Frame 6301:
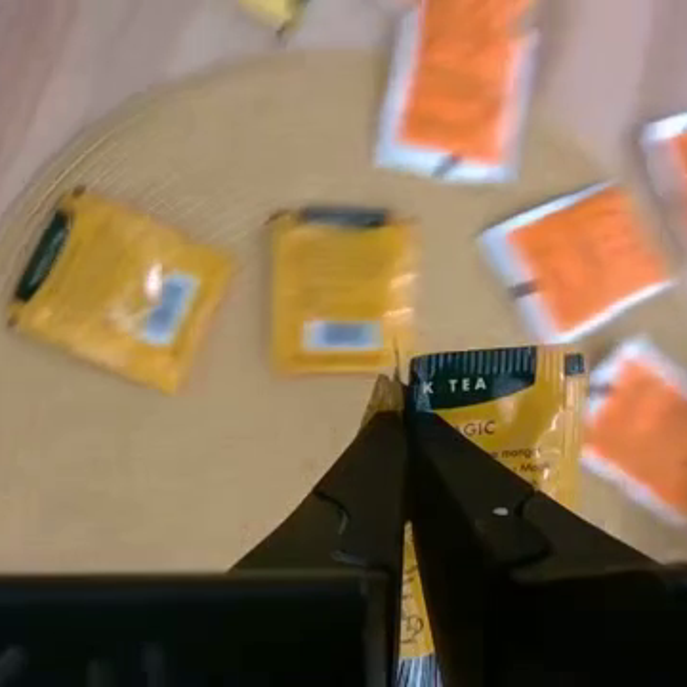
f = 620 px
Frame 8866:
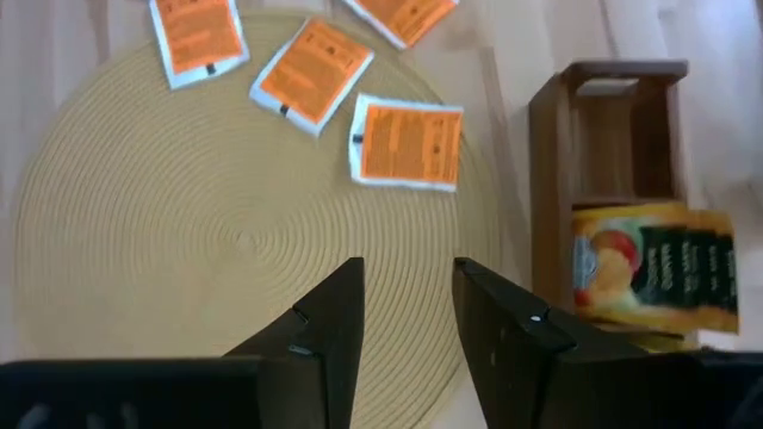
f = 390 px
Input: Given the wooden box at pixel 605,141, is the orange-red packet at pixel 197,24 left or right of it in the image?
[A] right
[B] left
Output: [B] left
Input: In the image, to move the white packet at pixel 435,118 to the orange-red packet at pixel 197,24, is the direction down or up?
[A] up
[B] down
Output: [A] up
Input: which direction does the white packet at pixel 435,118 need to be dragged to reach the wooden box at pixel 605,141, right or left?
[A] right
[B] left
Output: [A] right
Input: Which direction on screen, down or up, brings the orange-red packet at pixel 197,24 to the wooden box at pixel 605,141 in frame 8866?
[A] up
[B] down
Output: [B] down
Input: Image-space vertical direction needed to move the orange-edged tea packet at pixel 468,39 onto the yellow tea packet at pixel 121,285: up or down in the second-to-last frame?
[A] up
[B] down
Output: [B] down
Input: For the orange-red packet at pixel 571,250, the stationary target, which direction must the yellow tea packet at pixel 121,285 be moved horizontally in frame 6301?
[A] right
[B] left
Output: [A] right
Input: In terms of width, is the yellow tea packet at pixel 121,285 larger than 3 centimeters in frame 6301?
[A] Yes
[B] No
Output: [A] Yes
